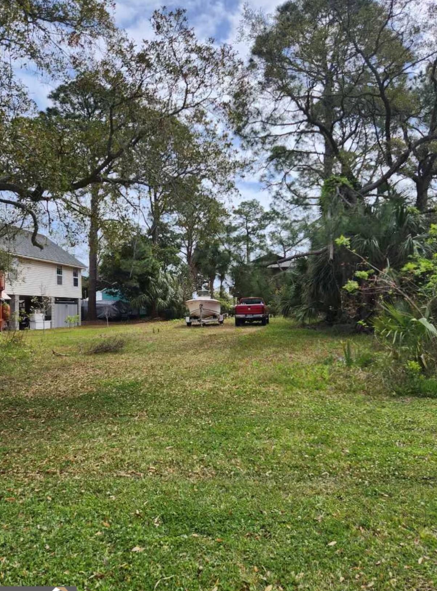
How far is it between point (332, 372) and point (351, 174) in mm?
9940

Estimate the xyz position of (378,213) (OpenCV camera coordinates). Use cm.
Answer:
(458, -235, 1025)

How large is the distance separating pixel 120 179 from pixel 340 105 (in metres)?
10.9

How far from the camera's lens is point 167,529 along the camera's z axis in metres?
2.24

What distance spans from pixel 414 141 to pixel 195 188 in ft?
30.1

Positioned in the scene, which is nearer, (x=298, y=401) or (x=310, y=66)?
(x=298, y=401)

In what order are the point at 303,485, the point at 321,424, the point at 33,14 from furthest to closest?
the point at 33,14
the point at 321,424
the point at 303,485

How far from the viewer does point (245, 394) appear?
5.34 m

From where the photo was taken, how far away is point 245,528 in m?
2.24

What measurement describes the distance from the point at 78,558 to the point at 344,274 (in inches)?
414

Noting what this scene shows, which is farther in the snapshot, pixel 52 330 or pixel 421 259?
pixel 52 330

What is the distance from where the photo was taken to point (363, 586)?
1771mm

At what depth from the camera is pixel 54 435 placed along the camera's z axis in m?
3.92

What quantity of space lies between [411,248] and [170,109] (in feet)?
22.2

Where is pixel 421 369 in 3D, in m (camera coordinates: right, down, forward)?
(3.16, 1.16, 5.55)

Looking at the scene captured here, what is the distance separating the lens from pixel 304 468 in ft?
9.83

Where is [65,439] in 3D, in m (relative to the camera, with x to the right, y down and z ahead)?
(-1.65, 1.56, 3.81)

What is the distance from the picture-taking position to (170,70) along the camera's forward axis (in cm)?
737

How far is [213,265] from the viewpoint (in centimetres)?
2817

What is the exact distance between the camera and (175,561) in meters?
1.96

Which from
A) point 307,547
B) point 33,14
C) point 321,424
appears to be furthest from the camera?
point 33,14

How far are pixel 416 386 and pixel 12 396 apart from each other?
6.23m

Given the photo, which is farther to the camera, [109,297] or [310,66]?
[109,297]
